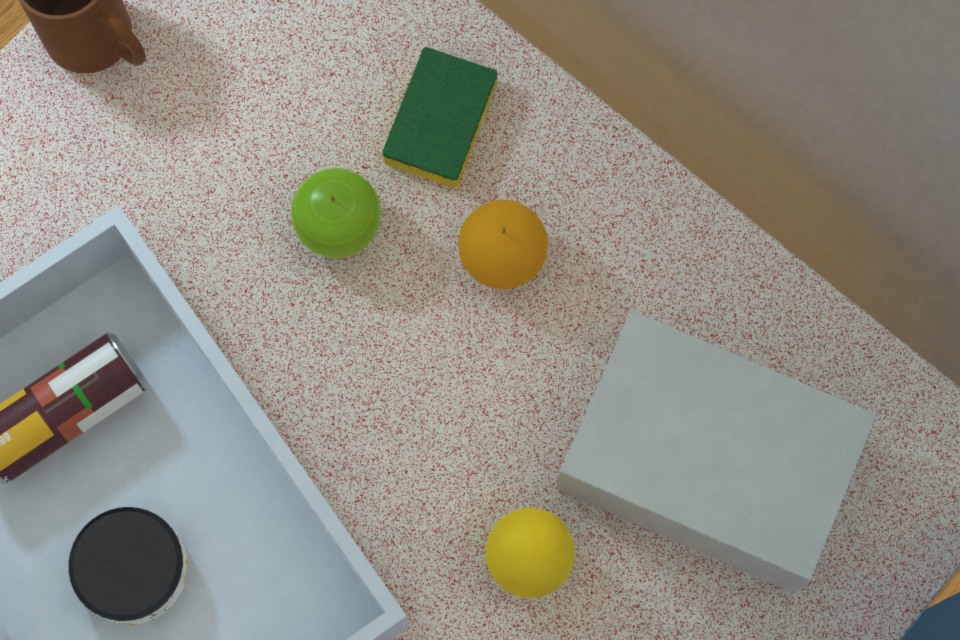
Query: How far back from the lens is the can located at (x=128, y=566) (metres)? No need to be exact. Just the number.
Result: 1.4
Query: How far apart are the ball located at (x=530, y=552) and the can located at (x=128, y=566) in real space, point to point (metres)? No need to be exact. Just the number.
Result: 0.3
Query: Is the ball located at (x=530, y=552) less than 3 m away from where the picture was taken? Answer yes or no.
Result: Yes
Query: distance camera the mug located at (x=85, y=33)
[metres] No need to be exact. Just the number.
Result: 1.5
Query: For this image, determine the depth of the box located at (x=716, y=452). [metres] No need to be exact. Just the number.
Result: 1.4
